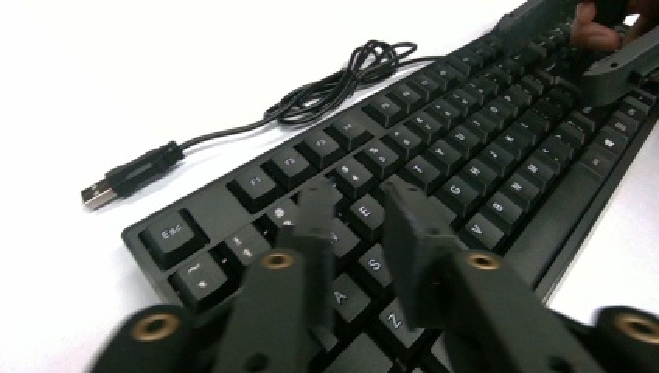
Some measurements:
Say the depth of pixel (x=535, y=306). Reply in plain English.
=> The camera sees pixel (x=535, y=306) at a depth of 55mm.
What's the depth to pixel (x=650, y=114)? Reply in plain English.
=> In camera coordinates, pixel (x=650, y=114) has a depth of 226mm.
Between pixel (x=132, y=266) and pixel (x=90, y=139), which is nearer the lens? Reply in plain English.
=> In the comparison between pixel (x=90, y=139) and pixel (x=132, y=266), the closer to the camera is pixel (x=132, y=266).
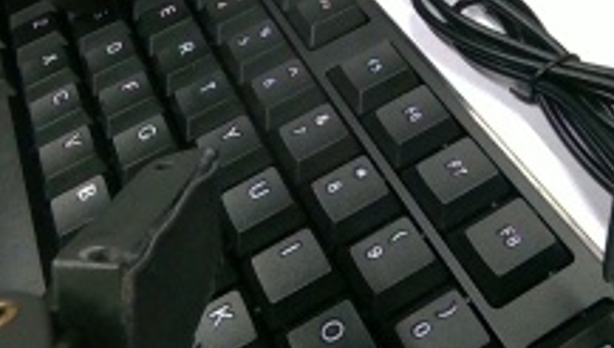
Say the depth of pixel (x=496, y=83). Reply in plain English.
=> The camera sees pixel (x=496, y=83) at a depth of 169mm.
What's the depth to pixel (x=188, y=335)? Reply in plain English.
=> In camera coordinates, pixel (x=188, y=335) has a depth of 86mm.
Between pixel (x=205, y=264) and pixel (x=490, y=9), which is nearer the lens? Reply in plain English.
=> In the comparison between pixel (x=490, y=9) and pixel (x=205, y=264), the closer to the camera is pixel (x=205, y=264).
